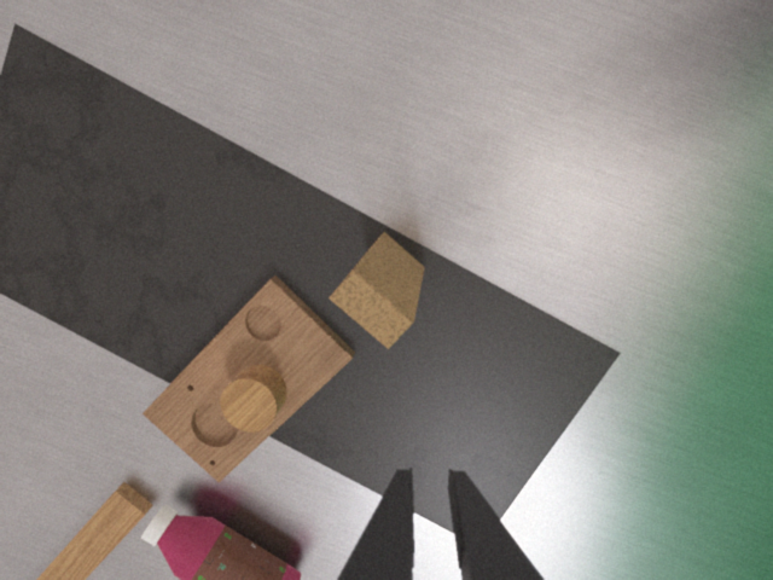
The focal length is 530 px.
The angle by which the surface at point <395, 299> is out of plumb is 1°.
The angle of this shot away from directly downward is 16°.
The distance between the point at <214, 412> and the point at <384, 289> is 24.0cm.
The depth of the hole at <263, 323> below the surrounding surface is 0.5cm.
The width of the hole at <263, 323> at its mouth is 2.8cm.
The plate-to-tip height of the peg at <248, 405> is 2.7cm.
